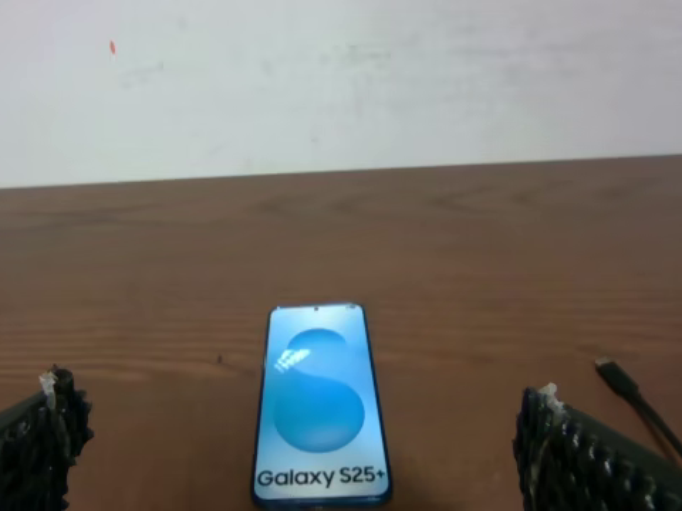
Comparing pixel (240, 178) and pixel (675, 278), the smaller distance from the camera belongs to pixel (675, 278).
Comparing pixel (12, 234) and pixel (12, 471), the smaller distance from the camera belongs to pixel (12, 471).
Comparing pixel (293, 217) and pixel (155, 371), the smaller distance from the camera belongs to pixel (155, 371).
